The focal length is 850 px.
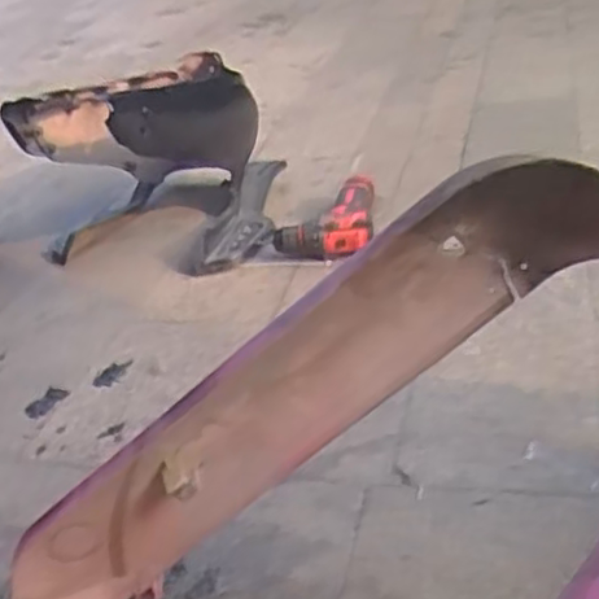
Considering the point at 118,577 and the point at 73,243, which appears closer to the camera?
the point at 118,577

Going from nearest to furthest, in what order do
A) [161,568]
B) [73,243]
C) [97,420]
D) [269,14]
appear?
[161,568]
[97,420]
[73,243]
[269,14]

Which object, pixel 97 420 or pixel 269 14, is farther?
pixel 269 14

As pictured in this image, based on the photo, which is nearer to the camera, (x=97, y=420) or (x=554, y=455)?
(x=554, y=455)

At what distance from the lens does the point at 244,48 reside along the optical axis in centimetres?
224.5

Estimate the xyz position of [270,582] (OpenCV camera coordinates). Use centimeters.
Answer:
(-2.5, 23.8, 69.7)

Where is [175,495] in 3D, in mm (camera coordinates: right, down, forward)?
(-95, 150, 642)

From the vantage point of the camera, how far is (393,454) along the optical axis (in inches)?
32.20

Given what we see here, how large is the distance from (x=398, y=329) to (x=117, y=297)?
24.29 inches

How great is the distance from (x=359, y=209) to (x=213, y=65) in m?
0.38

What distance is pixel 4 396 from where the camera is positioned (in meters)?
1.01

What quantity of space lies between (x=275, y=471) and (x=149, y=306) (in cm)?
50.8

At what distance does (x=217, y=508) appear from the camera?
673 millimetres

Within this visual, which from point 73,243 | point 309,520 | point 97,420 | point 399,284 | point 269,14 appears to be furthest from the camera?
point 269,14

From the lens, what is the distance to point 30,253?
50.81 inches

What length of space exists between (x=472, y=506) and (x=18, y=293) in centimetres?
73.5

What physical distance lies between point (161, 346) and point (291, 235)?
0.26 meters

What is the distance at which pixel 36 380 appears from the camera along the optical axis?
1.03 metres

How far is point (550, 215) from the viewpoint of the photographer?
58.8cm

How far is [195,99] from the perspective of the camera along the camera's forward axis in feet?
4.18

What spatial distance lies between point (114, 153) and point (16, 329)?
32.3cm

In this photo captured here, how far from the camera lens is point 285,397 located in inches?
25.67

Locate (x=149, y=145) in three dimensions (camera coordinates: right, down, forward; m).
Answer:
(-0.184, -0.188, 1.080)
